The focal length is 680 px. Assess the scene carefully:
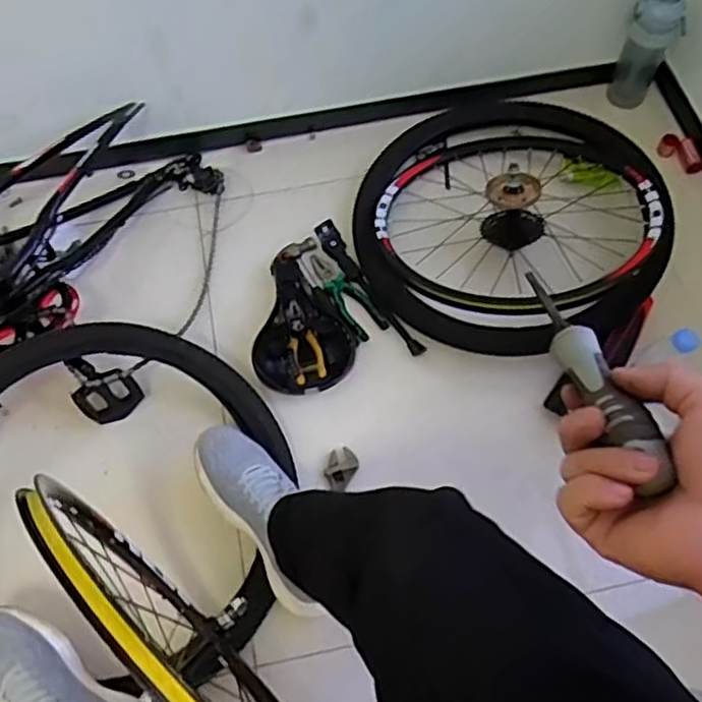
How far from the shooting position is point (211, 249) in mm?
1189

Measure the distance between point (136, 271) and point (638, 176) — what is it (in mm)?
848

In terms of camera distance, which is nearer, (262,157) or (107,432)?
(107,432)

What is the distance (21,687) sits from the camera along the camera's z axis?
31.27 inches

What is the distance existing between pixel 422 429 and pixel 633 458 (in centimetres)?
70.5

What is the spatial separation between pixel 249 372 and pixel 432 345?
29.6 cm

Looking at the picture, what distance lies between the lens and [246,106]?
1239 mm

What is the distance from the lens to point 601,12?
1.167 metres

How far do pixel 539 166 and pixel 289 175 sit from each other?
449 millimetres

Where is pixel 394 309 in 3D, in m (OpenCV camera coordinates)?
(0.071, -0.068, 1.121)

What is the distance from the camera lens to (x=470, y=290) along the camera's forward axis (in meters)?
1.010

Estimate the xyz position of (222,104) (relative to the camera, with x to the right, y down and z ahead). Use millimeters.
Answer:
(-231, -443, 1223)

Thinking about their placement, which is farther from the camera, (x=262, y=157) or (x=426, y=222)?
(x=262, y=157)

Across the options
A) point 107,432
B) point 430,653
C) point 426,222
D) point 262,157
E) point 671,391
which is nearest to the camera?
point 671,391

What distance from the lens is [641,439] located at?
379mm

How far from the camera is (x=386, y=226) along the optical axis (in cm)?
112.9

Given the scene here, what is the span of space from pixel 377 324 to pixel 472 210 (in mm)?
253

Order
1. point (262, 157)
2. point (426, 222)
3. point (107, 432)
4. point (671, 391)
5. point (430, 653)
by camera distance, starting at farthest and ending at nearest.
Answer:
point (262, 157), point (426, 222), point (107, 432), point (430, 653), point (671, 391)

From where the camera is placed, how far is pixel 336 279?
115.0cm

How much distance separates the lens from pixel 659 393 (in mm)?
381

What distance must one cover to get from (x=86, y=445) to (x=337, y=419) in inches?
15.10

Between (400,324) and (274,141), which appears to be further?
(274,141)

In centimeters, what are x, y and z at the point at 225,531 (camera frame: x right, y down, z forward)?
(-18.2, 26.2, 98.7)
